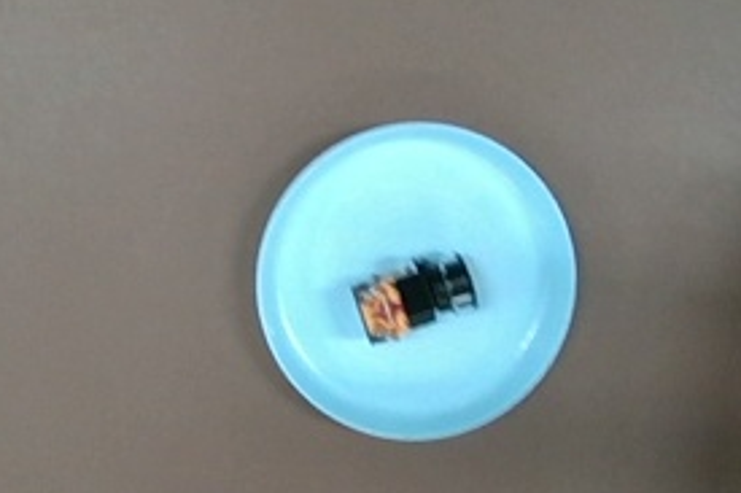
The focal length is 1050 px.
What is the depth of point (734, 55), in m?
0.613
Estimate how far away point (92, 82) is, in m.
0.608
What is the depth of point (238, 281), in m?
0.627
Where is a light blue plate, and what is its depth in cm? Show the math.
Pixel: (394, 192)
Edges: (257, 281), (575, 281)
Size in the image = 575 − 257 = 318 px
Physical size ≈ 18.7 cm
Depth = focal length × physical size ÷ size in the image = 1050 × 18.7 ÷ 318 = 61.7 cm
